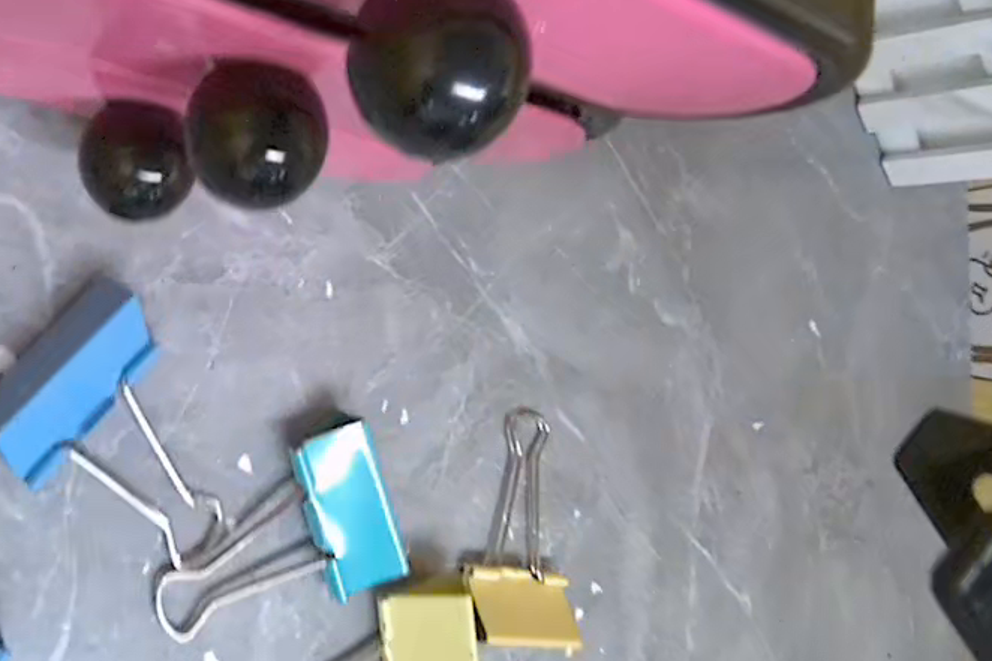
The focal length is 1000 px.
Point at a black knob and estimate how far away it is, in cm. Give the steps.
Location: (253, 107)
Endpoints: (189, 135), (327, 135)
Apparent size = 327 - 189 = 138 px
Real size: about 2.8 cm
Depth = focal length * real size / apparent size = 1000 * 2.8 / 138 = 20.3 cm
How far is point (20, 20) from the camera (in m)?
0.200
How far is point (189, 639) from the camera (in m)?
0.299
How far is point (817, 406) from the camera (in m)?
0.515
